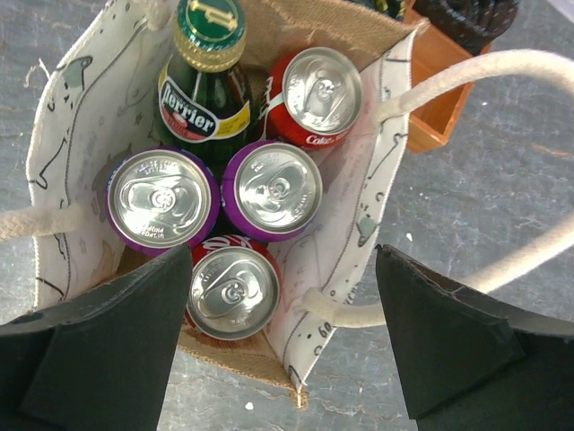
**The red can at (311, 99): how far in front of the fingers, along the direction the hand points? Reply in plain English.**
The along-axis distance from the fingertips to the red can at (311, 99) works out to 10.6 cm.

**how much left or right till im lined up with the red can at (311, 99)
Reply in plain English.**
Seen from the wrist camera, the red can at (311, 99) is offset from the fingertips by 1.7 cm to the right.

**The canvas bag at (92, 121) left of the gripper?**
Yes.

**How far must the jaws travel forward to reach the level of the purple can at (272, 186)? Reply in plain English.**
The along-axis distance from the fingertips to the purple can at (272, 186) works out to 6.3 cm.

**Is the canvas bag at (92, 121) still farther away than 10 cm along the line the tool tip is pointing?**
No.

